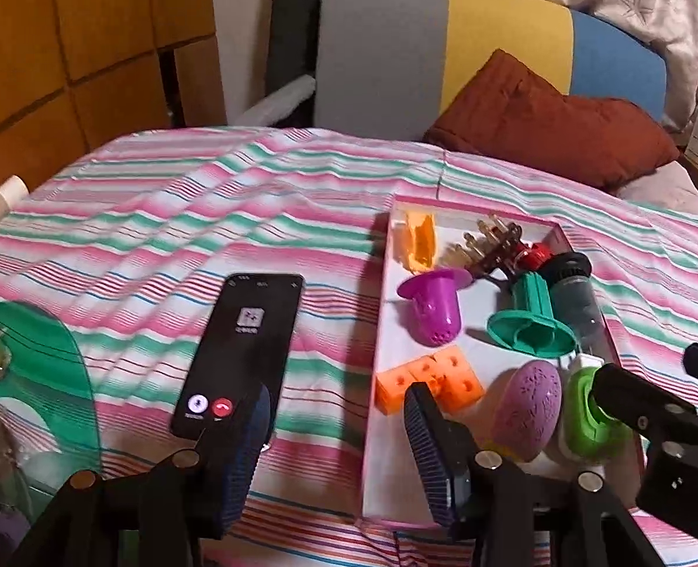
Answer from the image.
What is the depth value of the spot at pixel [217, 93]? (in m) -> 1.239 m
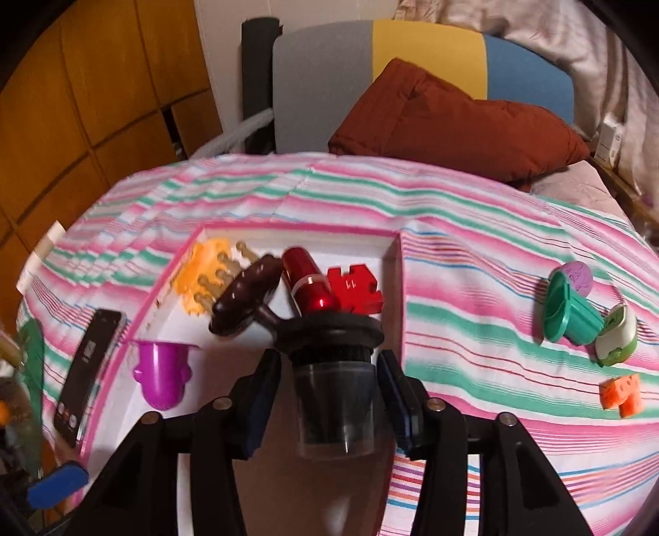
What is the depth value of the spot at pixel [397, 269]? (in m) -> 0.175 m
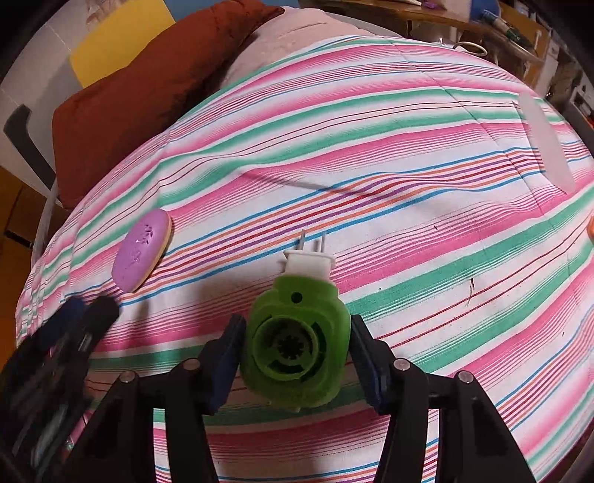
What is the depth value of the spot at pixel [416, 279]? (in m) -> 0.117 m
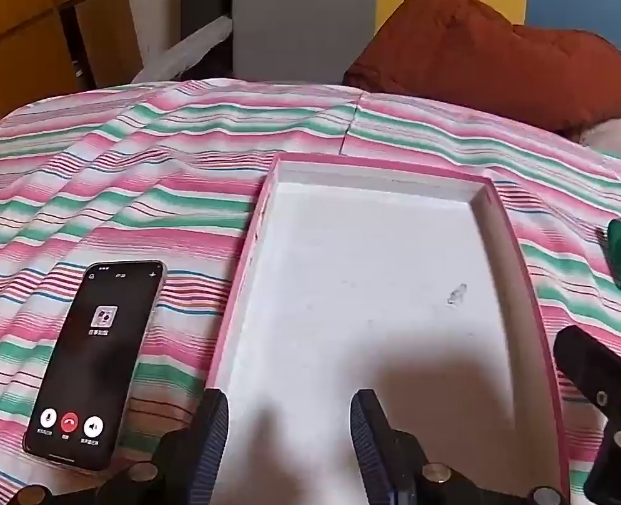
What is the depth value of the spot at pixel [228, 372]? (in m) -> 0.199 m
